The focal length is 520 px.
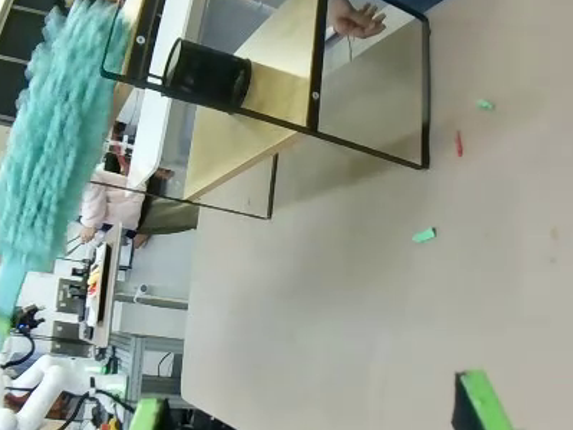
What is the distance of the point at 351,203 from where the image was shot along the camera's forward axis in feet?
2.264

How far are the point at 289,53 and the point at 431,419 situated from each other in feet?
1.307

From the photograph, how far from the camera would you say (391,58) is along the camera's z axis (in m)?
0.646

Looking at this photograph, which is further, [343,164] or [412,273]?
[343,164]

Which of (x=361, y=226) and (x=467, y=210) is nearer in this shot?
(x=467, y=210)

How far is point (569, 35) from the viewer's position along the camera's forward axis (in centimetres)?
40.4

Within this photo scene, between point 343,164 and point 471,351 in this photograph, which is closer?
point 471,351

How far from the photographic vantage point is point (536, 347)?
39.7 centimetres

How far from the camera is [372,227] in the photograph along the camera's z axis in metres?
0.641

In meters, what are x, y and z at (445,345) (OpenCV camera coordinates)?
(0.161, 0.130, 0.500)

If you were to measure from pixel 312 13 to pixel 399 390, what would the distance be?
40.6 centimetres

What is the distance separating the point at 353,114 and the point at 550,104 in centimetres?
32.5

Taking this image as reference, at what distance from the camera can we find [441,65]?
562 millimetres

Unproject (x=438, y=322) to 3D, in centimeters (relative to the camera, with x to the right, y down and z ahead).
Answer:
(15.6, 10.9, 51.2)

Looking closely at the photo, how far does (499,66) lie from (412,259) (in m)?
0.226

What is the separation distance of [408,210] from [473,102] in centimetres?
14.3

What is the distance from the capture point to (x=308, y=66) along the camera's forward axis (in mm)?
475

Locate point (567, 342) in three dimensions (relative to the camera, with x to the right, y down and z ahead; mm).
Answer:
(222, 99, 365)

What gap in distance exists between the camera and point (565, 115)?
1.331ft

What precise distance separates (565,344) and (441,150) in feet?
0.821

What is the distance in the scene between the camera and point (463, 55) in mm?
532
